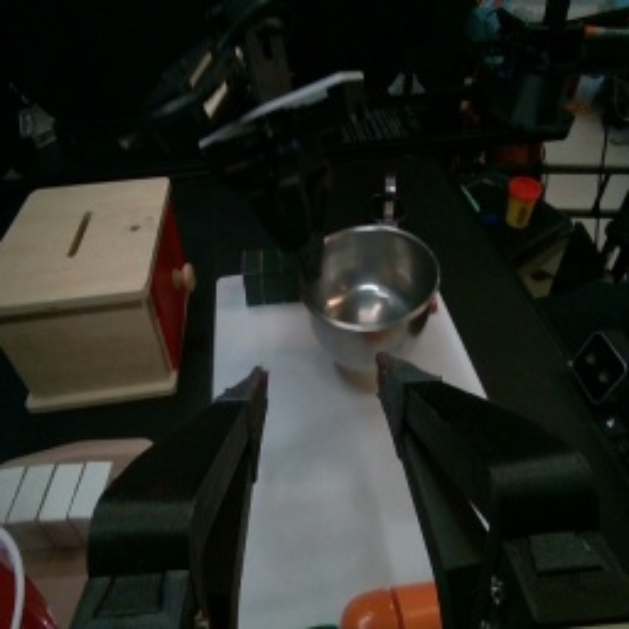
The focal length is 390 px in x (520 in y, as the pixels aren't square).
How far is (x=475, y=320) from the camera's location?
40.5 cm

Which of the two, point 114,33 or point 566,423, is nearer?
point 566,423

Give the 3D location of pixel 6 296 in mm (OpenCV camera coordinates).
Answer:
(-232, -12, 286)

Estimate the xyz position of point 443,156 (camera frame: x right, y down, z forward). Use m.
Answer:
(0.207, -0.196, 0.622)

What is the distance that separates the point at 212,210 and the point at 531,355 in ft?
1.32

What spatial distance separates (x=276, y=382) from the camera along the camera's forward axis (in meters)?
0.36

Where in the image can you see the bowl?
[369, 281]

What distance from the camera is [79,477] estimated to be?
27.2 centimetres

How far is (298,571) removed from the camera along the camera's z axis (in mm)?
272

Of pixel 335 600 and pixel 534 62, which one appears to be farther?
pixel 534 62

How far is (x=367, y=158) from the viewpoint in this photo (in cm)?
60.1

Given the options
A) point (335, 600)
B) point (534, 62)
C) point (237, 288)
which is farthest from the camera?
point (534, 62)

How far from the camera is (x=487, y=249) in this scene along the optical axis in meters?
0.47

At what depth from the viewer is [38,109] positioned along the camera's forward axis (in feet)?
2.09

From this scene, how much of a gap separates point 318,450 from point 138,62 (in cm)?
57.7

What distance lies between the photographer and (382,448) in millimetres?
324

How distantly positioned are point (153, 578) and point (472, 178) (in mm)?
878

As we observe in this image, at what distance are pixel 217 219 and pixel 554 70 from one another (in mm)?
523
